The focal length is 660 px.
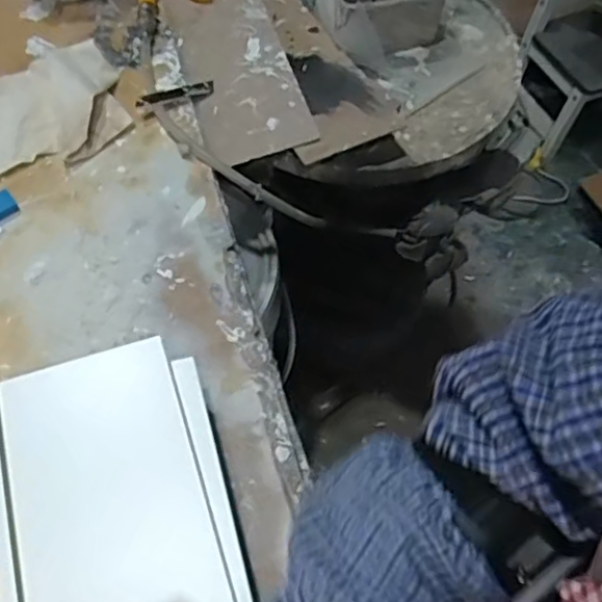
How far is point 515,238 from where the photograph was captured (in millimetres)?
1664

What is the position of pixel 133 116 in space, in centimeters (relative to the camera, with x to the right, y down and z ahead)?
(-18.4, -20.2, 70.1)

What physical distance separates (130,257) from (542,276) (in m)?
1.248

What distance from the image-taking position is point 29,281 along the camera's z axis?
1.979ft

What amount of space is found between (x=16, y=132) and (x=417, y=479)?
572 millimetres

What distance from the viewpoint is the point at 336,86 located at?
2.458ft

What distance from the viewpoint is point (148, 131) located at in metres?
0.698

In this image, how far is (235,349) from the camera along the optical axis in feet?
1.902

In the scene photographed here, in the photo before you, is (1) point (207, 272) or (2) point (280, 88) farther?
(2) point (280, 88)

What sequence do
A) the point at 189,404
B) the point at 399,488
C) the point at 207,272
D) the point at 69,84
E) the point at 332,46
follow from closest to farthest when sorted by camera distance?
1. the point at 399,488
2. the point at 189,404
3. the point at 207,272
4. the point at 69,84
5. the point at 332,46

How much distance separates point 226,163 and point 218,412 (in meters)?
0.273

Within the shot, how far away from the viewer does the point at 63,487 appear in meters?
0.456

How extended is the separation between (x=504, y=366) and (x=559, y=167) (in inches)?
63.28

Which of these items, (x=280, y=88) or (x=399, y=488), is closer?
(x=399, y=488)

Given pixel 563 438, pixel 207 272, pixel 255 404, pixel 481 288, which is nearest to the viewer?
pixel 563 438

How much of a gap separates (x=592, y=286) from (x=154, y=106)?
126.9cm

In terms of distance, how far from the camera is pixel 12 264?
61.3cm

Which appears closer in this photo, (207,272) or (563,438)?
(563,438)

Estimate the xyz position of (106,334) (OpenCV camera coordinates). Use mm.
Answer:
(-177, 30, 582)

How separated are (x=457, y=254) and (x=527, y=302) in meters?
0.830

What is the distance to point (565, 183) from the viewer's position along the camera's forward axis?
175.2 centimetres

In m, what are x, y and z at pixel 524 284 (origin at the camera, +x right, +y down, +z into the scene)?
(0.525, -0.041, 1.618)

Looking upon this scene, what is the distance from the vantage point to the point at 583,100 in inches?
64.19
